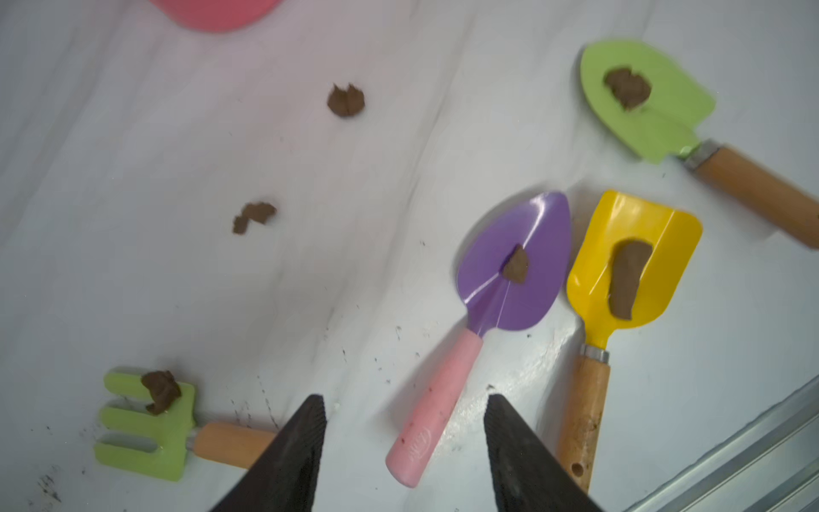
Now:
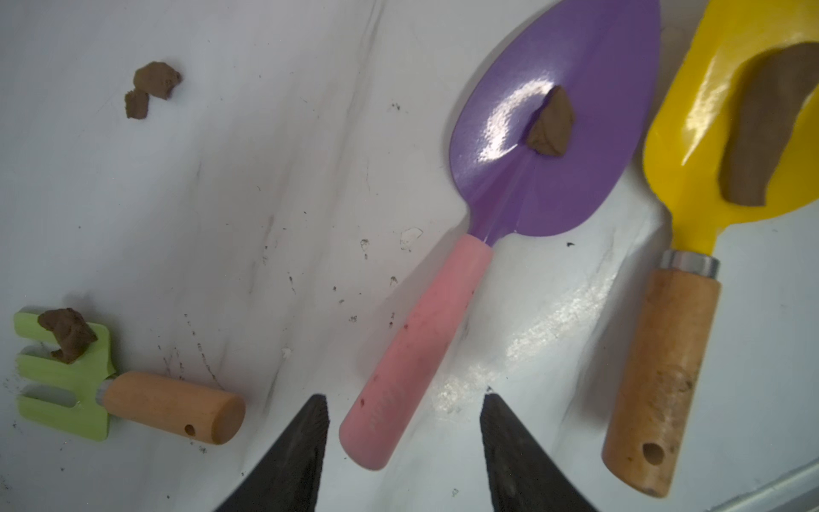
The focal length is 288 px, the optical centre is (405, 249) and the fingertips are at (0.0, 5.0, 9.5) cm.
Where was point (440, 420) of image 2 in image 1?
[447, 455]
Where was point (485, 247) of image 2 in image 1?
[479, 338]
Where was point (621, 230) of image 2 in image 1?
[558, 329]
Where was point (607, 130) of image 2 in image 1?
[547, 271]
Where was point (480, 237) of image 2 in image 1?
[475, 331]
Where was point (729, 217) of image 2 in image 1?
[614, 325]
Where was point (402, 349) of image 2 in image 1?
[429, 405]
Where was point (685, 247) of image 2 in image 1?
[591, 343]
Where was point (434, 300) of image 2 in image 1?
[448, 372]
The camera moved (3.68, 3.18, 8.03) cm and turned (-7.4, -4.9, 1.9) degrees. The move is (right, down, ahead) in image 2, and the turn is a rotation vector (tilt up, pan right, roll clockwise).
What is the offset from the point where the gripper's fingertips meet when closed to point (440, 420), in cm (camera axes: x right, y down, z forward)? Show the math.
Same point in image 1: (447, 455)
Lens distortion: small
Corrected for the turn = (447, 455) rotated by (7.4, 4.9, -1.9) degrees = (474, 404)
Shift in x = 474 - 440 = 34 px
Pixels from centre = 474 - 405 = 69 px
Depth = (focal length × move right - pixels from centre × move ahead) / shift = (288 × 3.68 - 69 × 8.03) / 34 = (1059.84 - 554.07) / 34 = 505.77 / 34 = 14.9 cm
Right of the camera ≈ 1.8 cm
Down from the camera ≈ 8.3 cm
From the fingertips = (right, down, depth) - fingertips = (1.8, 8.3, 14.9) - (0.0, 5.0, 9.5) = (1.8, 3.3, 5.4) cm
Would the fingertips close on that exact spot? no
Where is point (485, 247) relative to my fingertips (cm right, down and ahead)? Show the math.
Same point in image 1: (479, 338)
Lens distortion: small, but non-square pixels can throw off triangulation
Depth ≈ 12.8 cm
Right of the camera = (x - centre x) × depth / focal length = (485 - 405) × 12.8 / 288 = 3.6 cm
Down from the camera = (y - centre y) × depth / focal length = (247 - 249) × 12.8 / 288 = -0.1 cm
From the fingertips = (right, down, depth) - fingertips = (3.6, -0.1, 12.8) - (0.0, 5.0, 9.5) = (3.6, -5.1, 3.3) cm
Would the fingertips close on that exact spot? no
